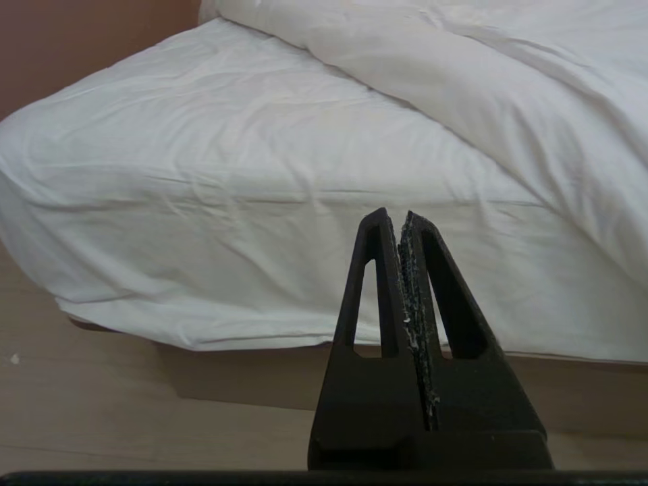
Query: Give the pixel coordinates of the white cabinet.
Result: not in the image
Query: Find a bed and give the pixel.
Result: (285, 270)
Query: What depth would a depth sensor at the camera report for the spot at pixel (238, 37), in cm?
Result: 95.9 cm
Query: Point to the duvet.
Result: (610, 134)
